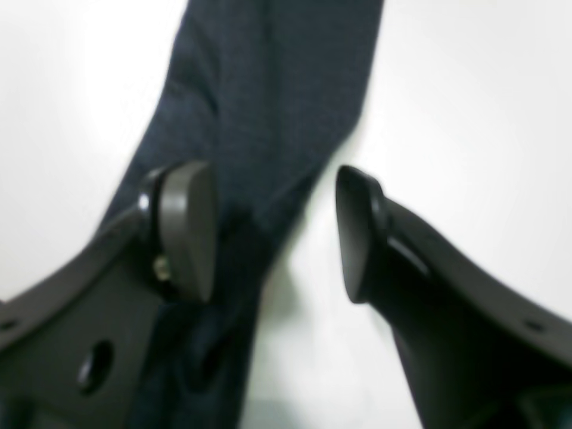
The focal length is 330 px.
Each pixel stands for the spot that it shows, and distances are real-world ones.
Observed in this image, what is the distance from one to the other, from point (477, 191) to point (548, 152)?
0.114 feet

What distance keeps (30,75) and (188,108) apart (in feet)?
0.285

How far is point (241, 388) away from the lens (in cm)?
12.9

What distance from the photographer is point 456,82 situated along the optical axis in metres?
0.144

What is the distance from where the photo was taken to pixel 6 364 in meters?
0.046

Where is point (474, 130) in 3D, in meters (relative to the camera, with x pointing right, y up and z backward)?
(0.080, 0.036, -0.142)

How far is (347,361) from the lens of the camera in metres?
0.133

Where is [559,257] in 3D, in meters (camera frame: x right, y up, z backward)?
(0.112, -0.017, -0.137)

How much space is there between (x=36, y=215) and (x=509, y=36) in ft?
0.742

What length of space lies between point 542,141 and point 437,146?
4.5 centimetres

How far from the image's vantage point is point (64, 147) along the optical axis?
0.479 ft

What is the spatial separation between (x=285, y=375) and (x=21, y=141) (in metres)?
0.159

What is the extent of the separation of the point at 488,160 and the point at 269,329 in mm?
116

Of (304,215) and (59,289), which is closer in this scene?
(59,289)

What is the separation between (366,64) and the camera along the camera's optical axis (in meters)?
0.143

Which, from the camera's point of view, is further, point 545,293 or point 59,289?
point 545,293

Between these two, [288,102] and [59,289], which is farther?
[288,102]

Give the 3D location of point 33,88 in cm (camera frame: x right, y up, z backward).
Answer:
(-11.9, 5.9, -14.8)

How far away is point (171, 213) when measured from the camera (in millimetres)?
81

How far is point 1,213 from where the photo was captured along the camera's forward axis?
14.4 centimetres

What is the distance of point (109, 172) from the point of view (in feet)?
0.474
